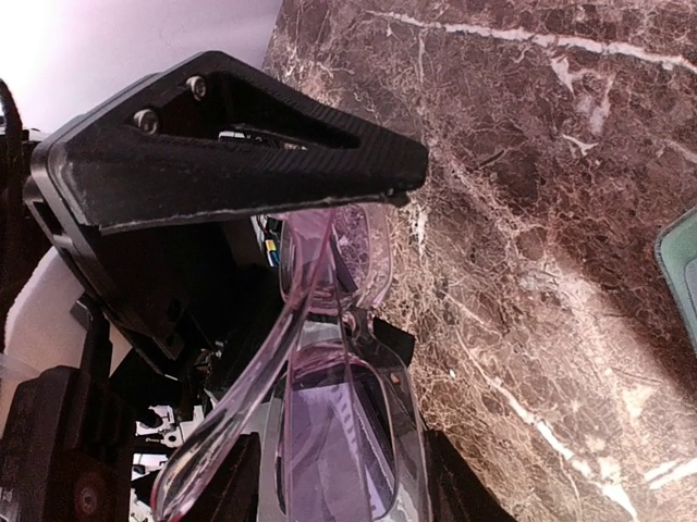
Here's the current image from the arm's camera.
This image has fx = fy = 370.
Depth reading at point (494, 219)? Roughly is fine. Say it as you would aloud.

Eighteen centimetres.

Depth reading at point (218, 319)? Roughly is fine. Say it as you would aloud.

Thirteen centimetres.

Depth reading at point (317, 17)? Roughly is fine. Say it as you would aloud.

Thirty-five centimetres.

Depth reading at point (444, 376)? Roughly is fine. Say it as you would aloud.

Twenty-one centimetres.

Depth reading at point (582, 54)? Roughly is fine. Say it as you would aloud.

Twelve centimetres.

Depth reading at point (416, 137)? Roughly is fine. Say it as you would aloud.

Twenty-three centimetres.

